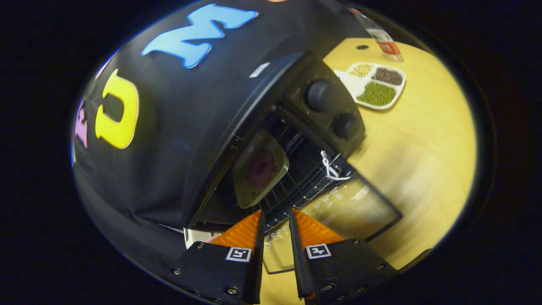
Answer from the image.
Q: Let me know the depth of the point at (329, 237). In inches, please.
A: Looks like 3.0 in.
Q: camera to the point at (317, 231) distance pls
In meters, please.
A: The camera is 0.087 m from the point at (317, 231).
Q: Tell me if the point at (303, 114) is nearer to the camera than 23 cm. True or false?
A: true
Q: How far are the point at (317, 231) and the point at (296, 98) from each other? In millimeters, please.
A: Around 130 mm.
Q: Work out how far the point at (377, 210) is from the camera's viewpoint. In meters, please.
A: 0.141 m.
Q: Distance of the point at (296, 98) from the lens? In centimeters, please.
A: Roughly 11.2 cm.
